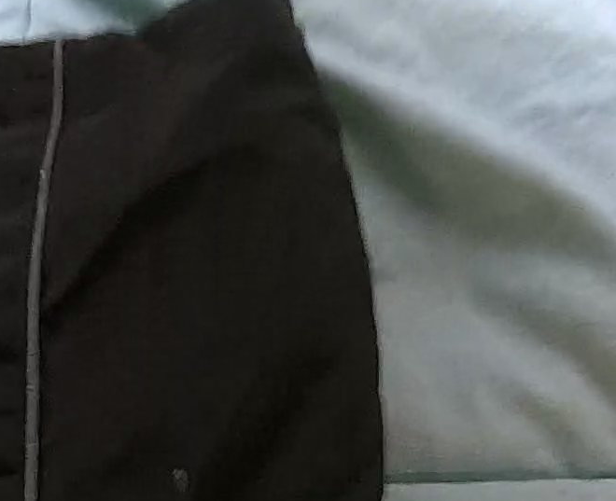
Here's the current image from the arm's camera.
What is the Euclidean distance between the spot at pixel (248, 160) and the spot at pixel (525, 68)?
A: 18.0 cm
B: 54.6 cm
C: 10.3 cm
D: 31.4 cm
C

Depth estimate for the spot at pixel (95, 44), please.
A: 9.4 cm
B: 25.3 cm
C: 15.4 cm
C

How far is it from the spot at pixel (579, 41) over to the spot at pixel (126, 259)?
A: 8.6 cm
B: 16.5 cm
B

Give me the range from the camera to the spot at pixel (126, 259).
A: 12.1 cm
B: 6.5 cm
A

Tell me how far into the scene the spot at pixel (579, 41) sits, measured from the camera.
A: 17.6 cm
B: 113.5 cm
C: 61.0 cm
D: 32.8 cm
A

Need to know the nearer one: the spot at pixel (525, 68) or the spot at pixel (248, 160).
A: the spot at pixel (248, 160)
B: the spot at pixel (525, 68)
A

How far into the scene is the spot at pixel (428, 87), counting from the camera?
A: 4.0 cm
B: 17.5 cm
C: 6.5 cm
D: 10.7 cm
B

